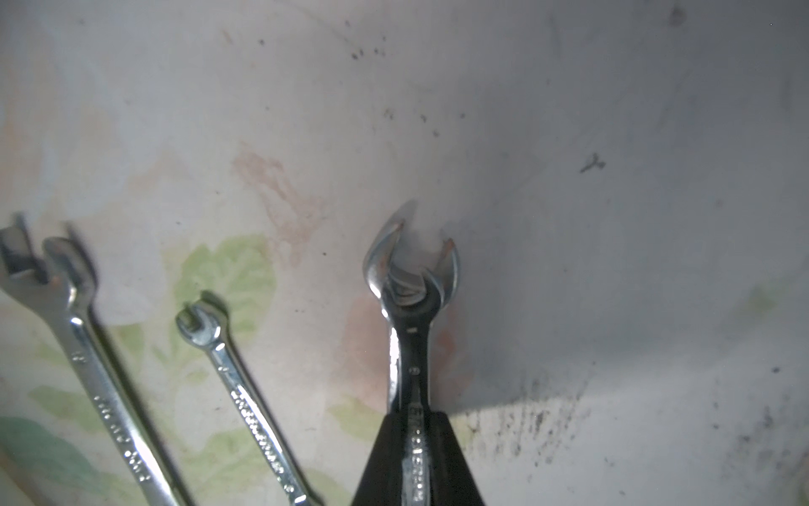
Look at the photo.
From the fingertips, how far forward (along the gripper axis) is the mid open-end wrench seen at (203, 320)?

about 1.0 centimeters

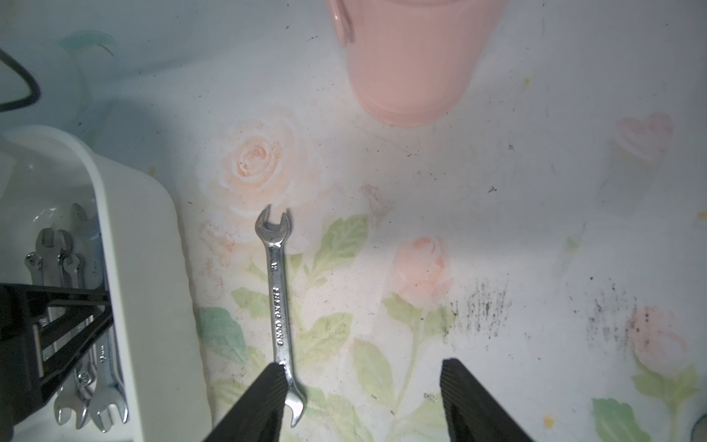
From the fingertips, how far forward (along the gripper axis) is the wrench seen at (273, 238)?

about 10.2 centimeters

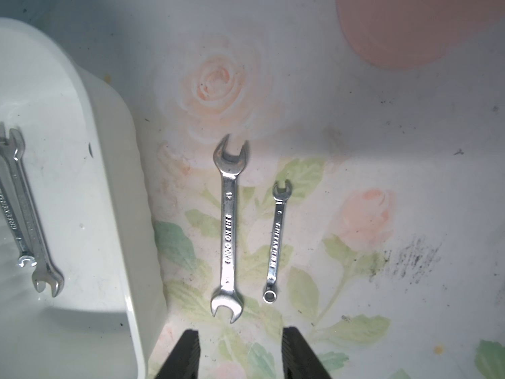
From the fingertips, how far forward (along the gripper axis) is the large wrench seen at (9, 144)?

about 14.1 centimeters

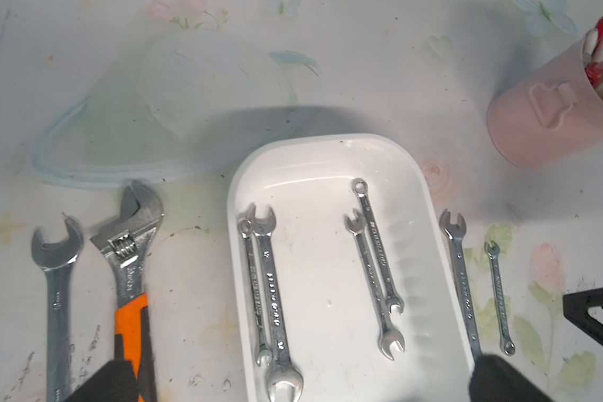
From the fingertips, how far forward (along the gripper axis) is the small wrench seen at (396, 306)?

about 17.0 centimeters

